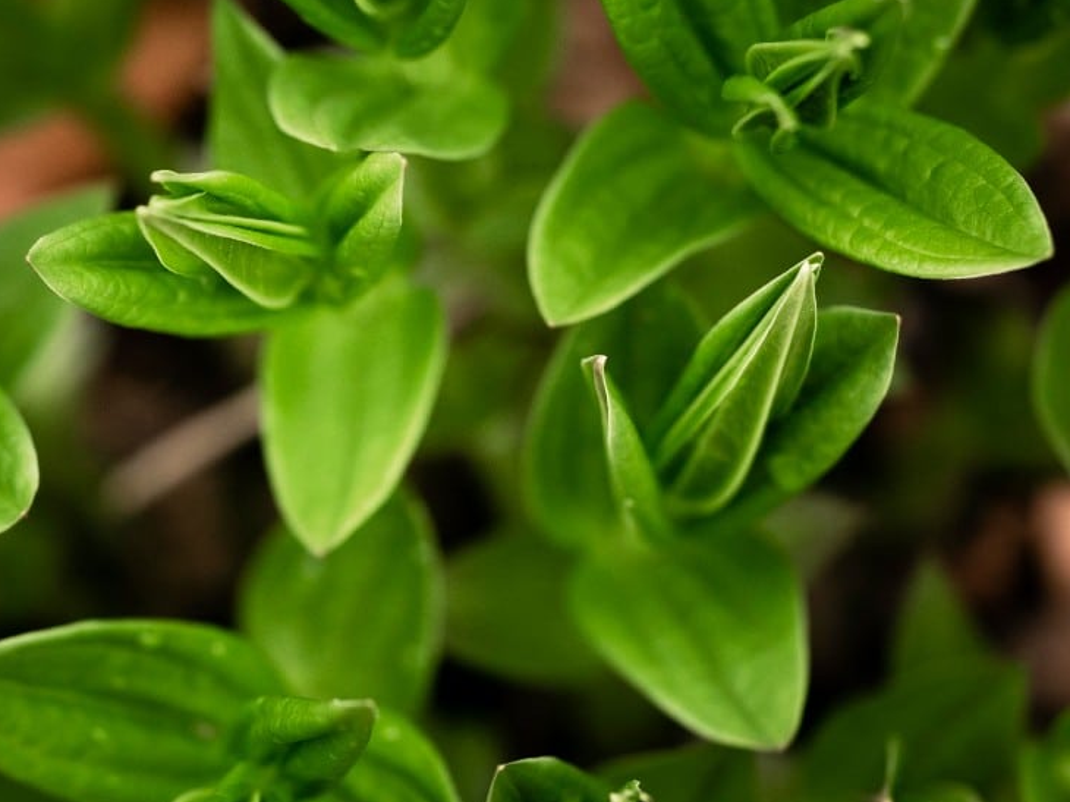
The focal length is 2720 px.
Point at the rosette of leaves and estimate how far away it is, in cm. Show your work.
Position in the image: (773, 91)
Edge pixels: (614, 35), (1035, 200)
Span in pixels = √((1035 − 614)² + (200 − 35)²) = 452 px
Actual span ≈ 5.1 cm
Distance = focal length × actual span / span in pixels = 2720 × 5.1 / 452 = 30.7 cm
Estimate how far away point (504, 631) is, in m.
0.369
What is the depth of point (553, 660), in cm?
36.8
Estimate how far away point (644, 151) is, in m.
0.321
